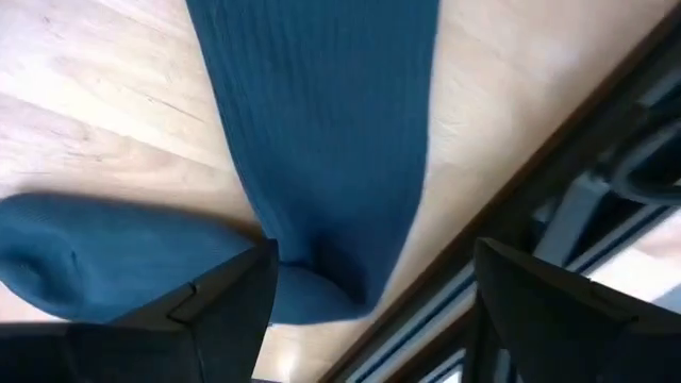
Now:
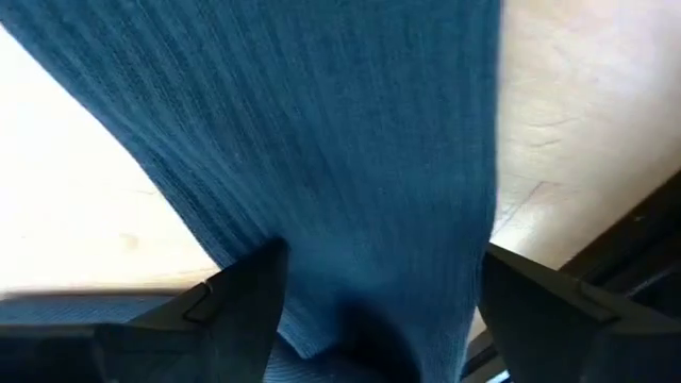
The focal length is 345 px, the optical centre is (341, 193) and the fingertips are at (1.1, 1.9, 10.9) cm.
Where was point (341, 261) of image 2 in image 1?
[320, 190]
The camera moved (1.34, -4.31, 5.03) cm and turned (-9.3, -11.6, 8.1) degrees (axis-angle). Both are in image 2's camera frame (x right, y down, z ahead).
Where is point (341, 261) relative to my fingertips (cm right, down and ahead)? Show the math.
In image 1: (320, 190)
Lens distortion: small
Without the rotation = (320, 190) rotated by (9.3, 11.6, -8.1) degrees = (386, 131)
Disparity in y = 131 - 261 = -130 px
Pixels from centre = 131 - 193 = -62 px
Depth = (focal length * move down - pixels from centre * move ahead) / disparity = (345 * (-4.31) - (-62) * 5.03) / (-130) = (-1486.95 - (-311.86)) / (-130) = -1175.09 / (-130) = 9.0 cm
Right of the camera = (x - centre x) * depth / focal length = (341 - 341) * 9.0 / 345 = 0.0 cm
Down from the camera = (y - centre y) * depth / focal length = (261 - 193) * 9.0 / 345 = 1.8 cm
From the fingertips = (right, down, depth) - fingertips = (0.0, 1.8, 9.0) - (1.1, 1.9, 10.9) = (-1.1, -0.1, -1.9) cm
Would the fingertips close on that exact spot? yes
